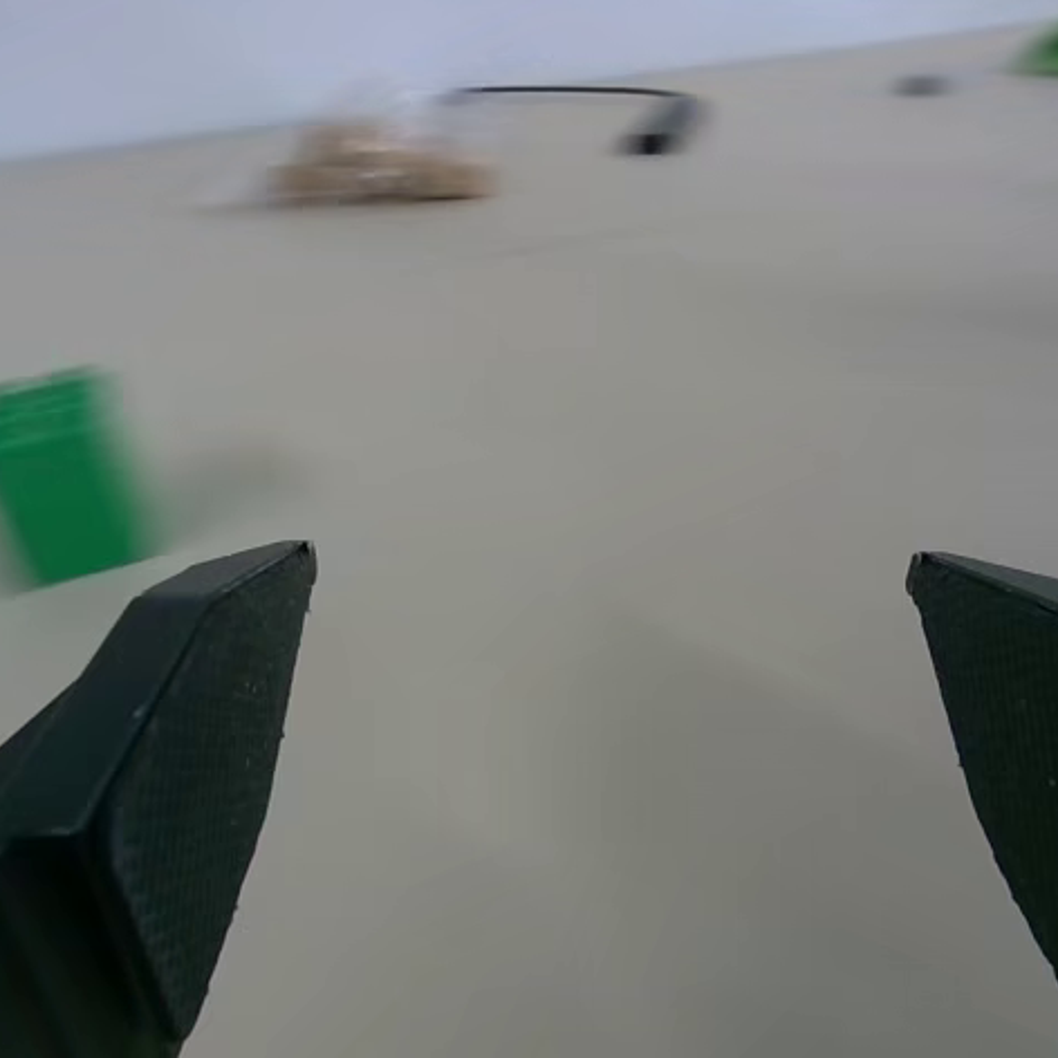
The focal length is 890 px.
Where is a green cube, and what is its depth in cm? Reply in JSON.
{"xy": [48, 462], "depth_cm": 19.1}
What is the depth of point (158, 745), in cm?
6.2
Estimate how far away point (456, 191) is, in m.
0.444
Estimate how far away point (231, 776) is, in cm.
7.5
